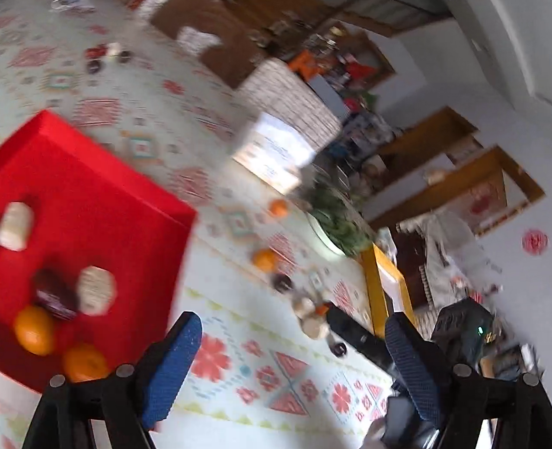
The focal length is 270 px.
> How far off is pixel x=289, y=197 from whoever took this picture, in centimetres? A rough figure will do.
58
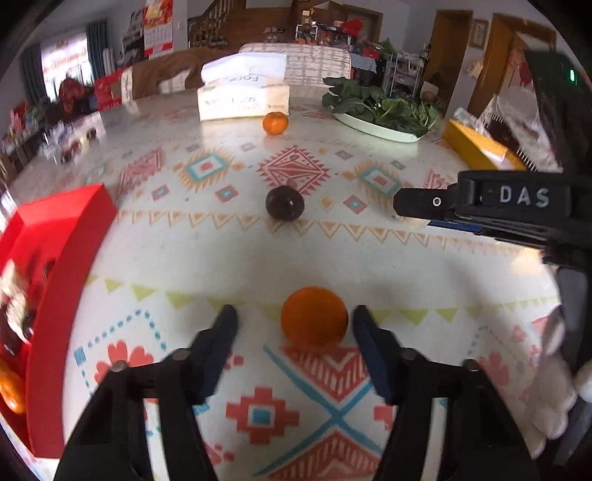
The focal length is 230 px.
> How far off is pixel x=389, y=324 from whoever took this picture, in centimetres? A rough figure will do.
13
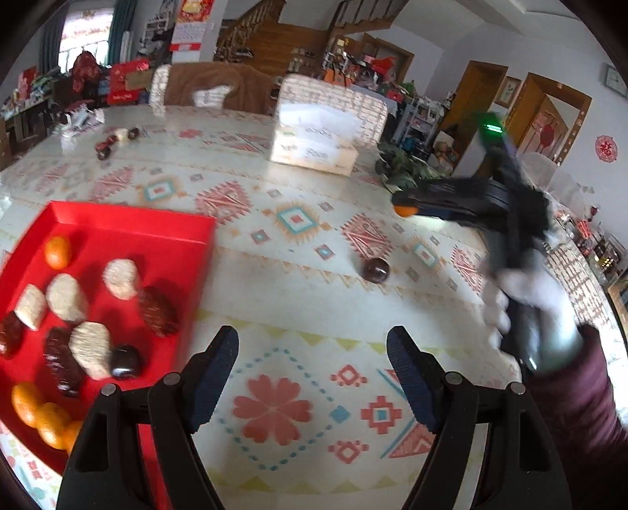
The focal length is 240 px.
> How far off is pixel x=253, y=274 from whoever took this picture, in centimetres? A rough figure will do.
21
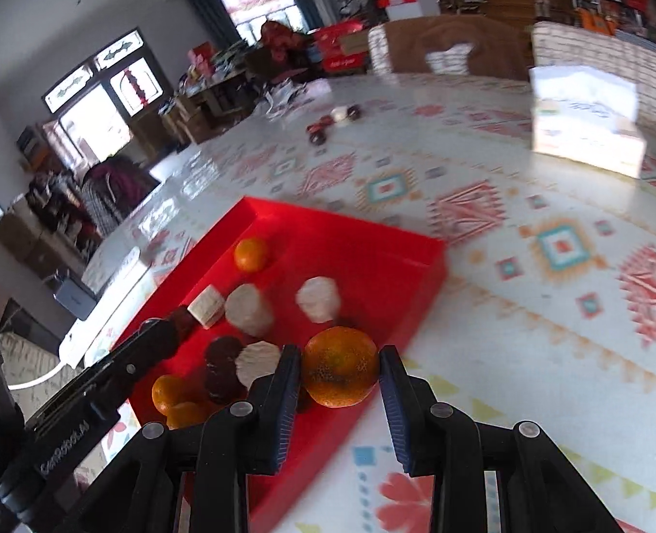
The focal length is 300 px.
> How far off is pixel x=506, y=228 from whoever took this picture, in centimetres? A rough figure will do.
21
